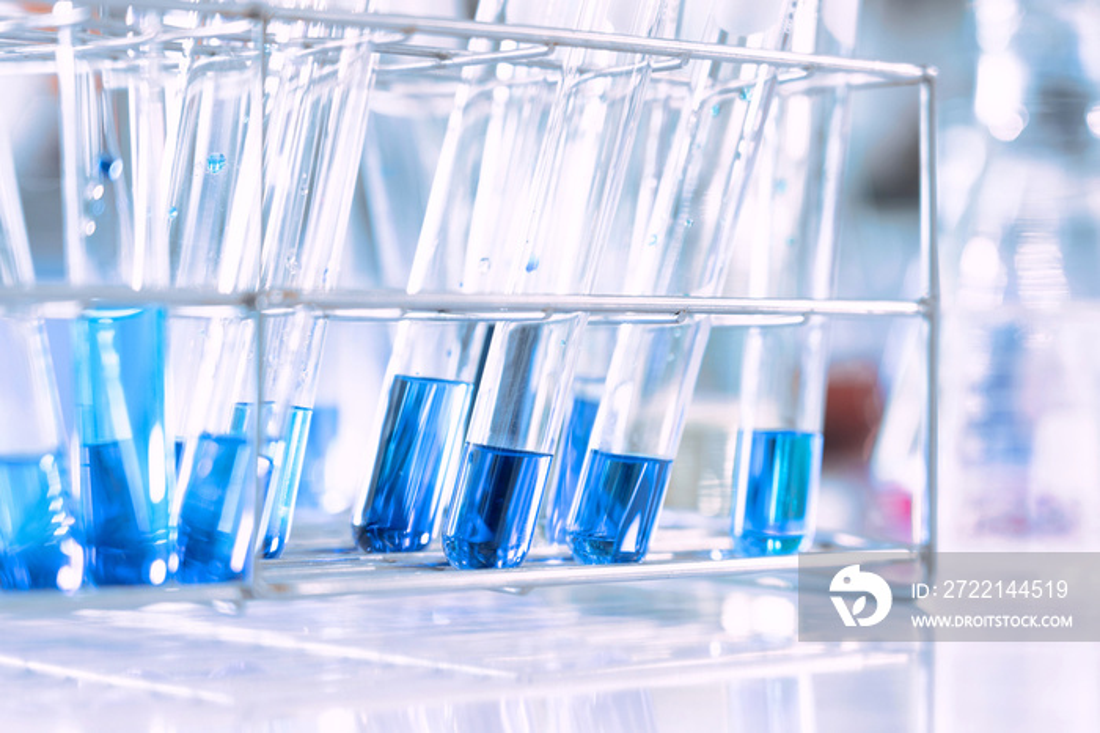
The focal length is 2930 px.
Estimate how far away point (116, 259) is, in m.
0.48
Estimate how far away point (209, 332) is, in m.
0.49
